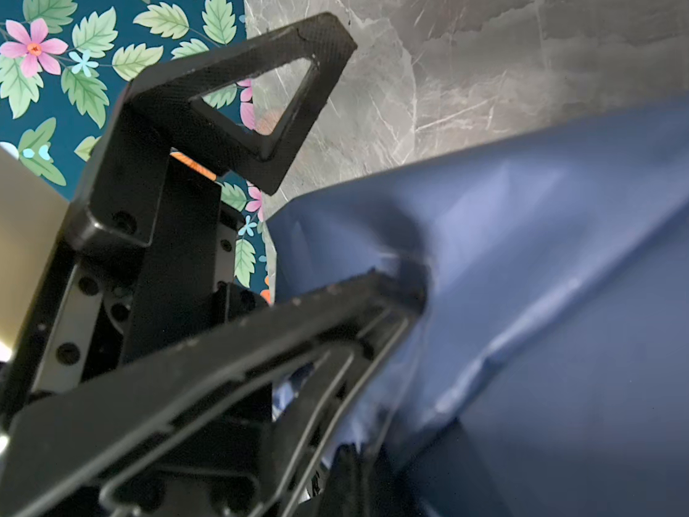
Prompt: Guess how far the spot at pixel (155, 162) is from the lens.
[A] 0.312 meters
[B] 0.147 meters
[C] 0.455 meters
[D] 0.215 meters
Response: B

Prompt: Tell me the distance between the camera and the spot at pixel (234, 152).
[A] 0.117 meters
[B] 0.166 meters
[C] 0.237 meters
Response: B

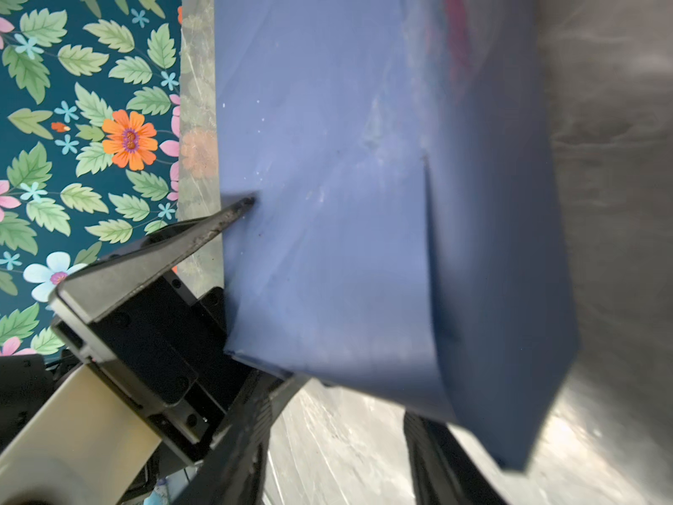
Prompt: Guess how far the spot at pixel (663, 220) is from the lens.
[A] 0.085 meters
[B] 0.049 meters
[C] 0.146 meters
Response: A

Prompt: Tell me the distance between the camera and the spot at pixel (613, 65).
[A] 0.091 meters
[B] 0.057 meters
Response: A

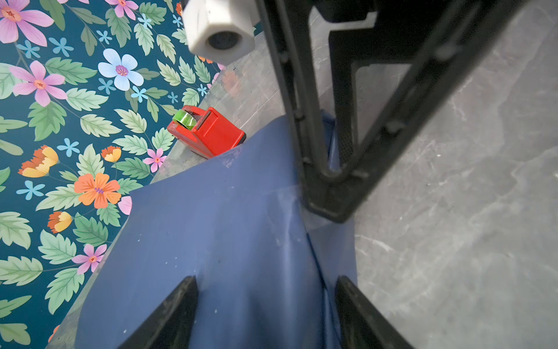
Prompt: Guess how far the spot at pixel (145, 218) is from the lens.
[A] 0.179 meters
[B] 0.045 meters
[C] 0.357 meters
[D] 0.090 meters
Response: A

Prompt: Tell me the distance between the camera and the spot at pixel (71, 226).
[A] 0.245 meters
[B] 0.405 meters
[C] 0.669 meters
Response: B

